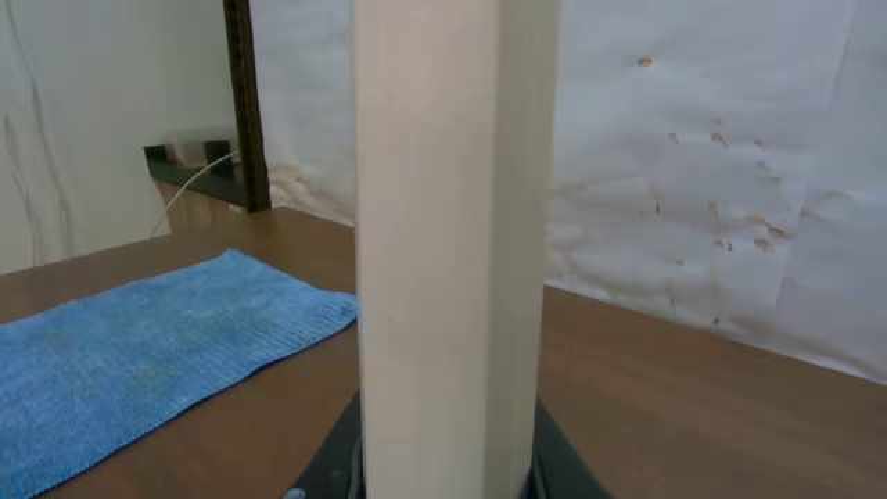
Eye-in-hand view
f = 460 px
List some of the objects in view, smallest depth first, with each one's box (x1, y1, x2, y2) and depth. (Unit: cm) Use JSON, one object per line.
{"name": "blue cloth", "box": [0, 251, 358, 499], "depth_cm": 38.3}
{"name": "dark framed mirror", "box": [144, 0, 270, 231], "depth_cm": 123.4}
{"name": "white cable", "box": [6, 0, 72, 256], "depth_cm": 126.0}

